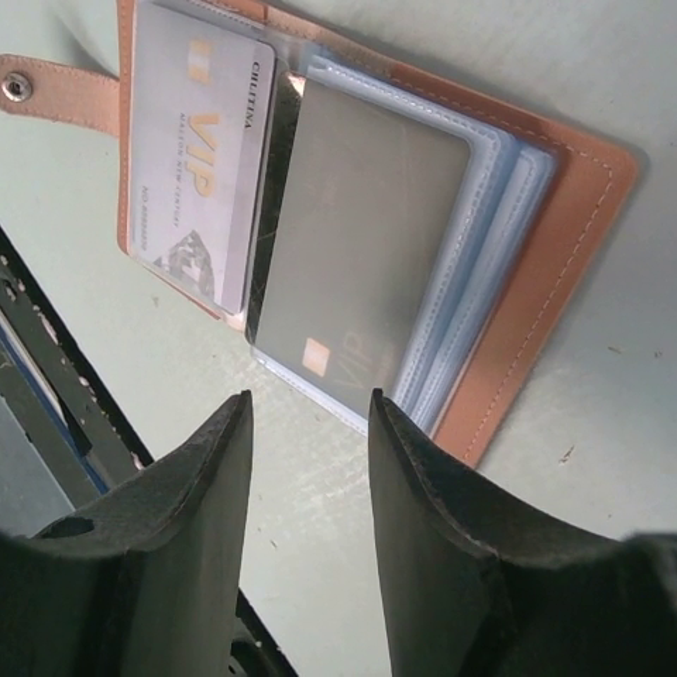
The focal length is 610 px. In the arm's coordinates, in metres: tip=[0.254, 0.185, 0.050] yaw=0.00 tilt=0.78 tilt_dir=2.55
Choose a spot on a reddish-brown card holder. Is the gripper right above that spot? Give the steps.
Reddish-brown card holder: at (559, 255)
Spot straight below the gripper: (378, 359)
Gap right in the image: about 0.040 m
Gap up in the image: about 0.037 m
Image right, in the arm's axes = (cos(yaw), sin(yaw)) = (cos(0.00), sin(0.00)) = (1.000, 0.000)
Image up, in the arm's axes = (-sin(yaw), cos(yaw)) = (0.000, 1.000)
Move = gap right * image right + gap up * image up = 0.040 * (1.000, 0.000) + 0.037 * (0.000, 1.000) = (0.040, 0.037) m
Goal = tip + move = (0.254, 0.185) + (0.040, 0.037) = (0.294, 0.222) m
Length of the move = sqrt(0.040^2 + 0.037^2) = 0.054 m
Lined up (within 0.02 m)? 0.054 >= 0.02, so no
